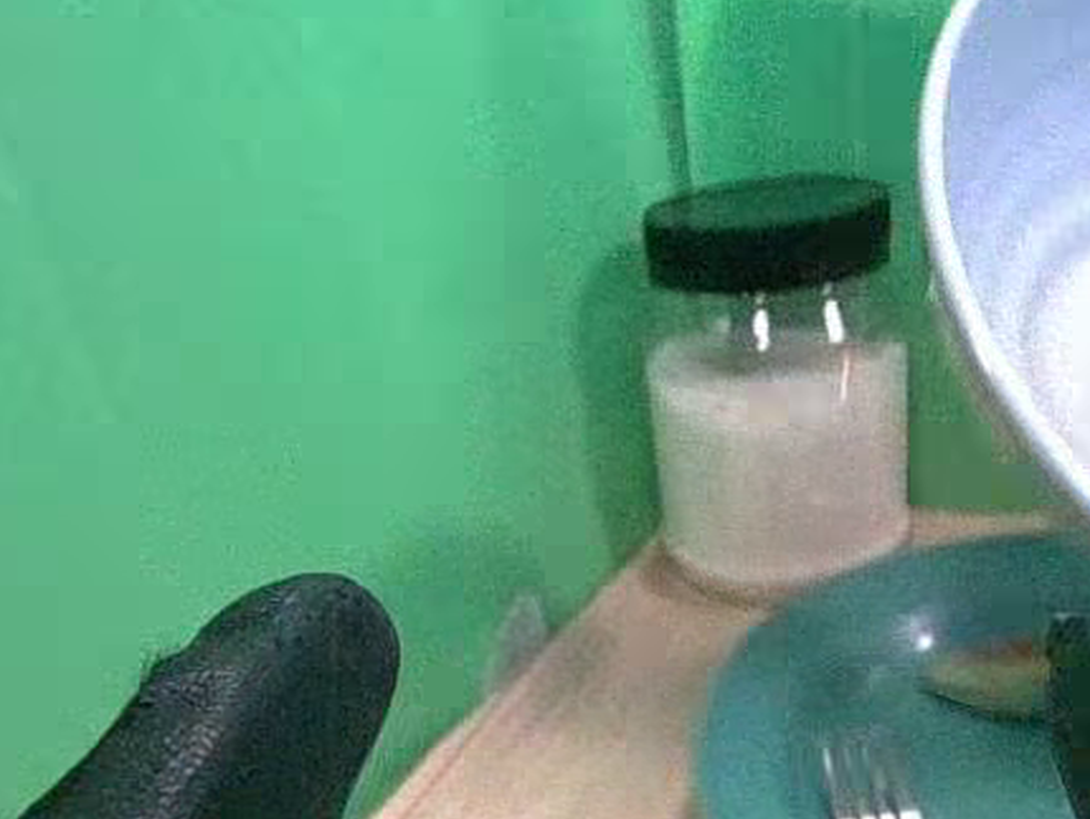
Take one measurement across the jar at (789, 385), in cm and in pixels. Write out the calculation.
Physical size ≈ 10.5 cm
Endpoints: (653, 397), (903, 376)
Size in pixels = sqrt((903 - 653)^2 + (397 - 376)^2) = 251 px
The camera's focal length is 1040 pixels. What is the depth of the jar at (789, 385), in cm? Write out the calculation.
Distance = focal length * physical size / size in pixels = 1040 * 10.5 / 251 = 43.5 cm
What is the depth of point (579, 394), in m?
0.433
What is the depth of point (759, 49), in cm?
44.2
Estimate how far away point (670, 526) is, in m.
0.451
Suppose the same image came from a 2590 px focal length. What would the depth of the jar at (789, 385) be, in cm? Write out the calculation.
Distance = focal length * physical size / size in pixels = 2590 * 10.5 / 251 = 108.3 cm
